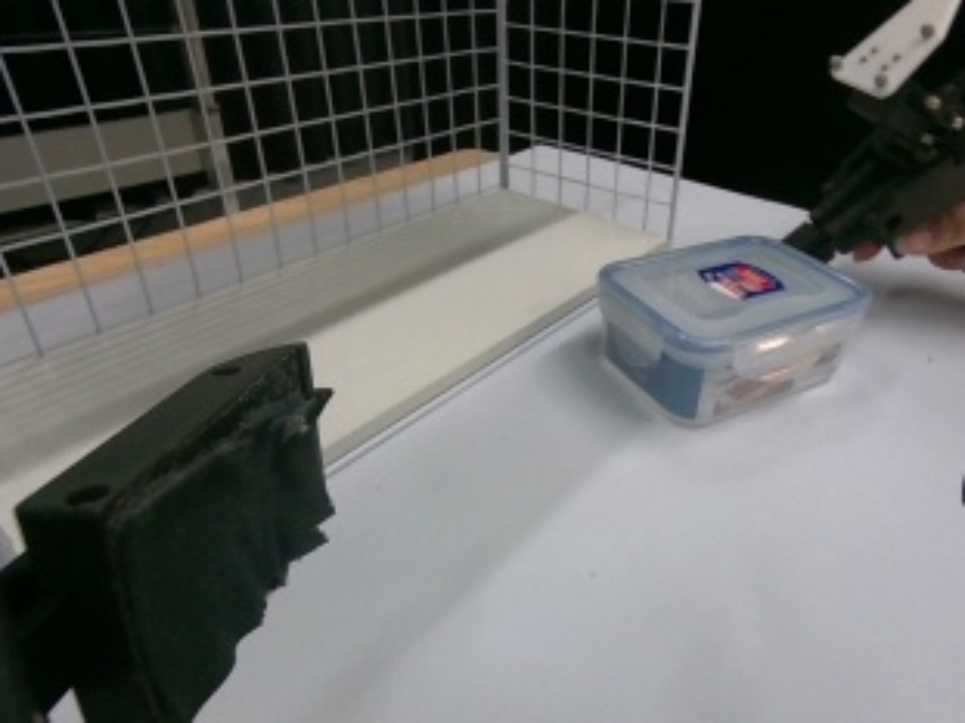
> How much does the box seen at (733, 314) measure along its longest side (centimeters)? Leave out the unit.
13.4
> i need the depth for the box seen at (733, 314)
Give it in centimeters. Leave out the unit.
31.0
